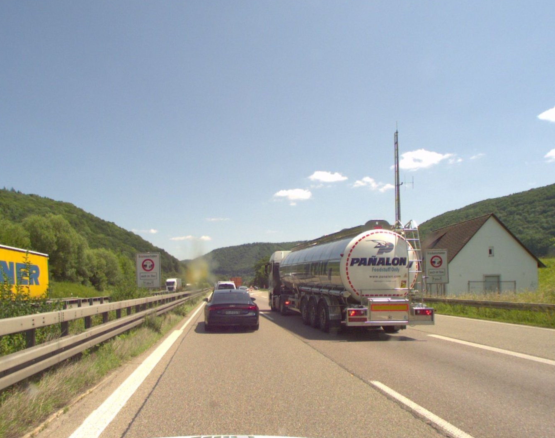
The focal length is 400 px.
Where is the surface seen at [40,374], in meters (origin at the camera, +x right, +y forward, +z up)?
(-3.31, 4.95, -2.11)

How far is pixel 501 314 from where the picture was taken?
17.7 metres

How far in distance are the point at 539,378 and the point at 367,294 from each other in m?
5.08

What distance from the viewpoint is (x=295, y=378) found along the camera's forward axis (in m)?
6.38

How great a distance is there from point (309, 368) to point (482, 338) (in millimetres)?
6725

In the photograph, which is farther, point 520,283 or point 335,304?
point 520,283

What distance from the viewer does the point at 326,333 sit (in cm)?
1263

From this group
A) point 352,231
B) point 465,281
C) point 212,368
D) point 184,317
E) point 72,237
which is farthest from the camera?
point 72,237

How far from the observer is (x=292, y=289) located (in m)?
21.3

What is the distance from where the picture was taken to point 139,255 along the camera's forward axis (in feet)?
72.3

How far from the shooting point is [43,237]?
5578 centimetres

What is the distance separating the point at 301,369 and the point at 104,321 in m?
5.10

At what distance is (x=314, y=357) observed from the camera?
8.35 metres

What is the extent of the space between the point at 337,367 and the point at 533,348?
214 inches

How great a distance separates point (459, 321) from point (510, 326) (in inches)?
76.3

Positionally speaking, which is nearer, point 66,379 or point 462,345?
point 66,379

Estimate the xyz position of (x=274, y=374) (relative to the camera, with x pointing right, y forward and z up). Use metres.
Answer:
(-0.07, 6.55, -2.60)

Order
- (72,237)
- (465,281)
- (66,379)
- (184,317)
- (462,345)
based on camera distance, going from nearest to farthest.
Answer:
(66,379), (462,345), (184,317), (465,281), (72,237)

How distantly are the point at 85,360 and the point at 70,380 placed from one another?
1.10 m

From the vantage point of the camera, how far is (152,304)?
1556 centimetres

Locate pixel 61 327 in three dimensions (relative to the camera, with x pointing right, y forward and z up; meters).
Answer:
(-3.98, 6.71, -1.94)

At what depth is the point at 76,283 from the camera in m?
67.0
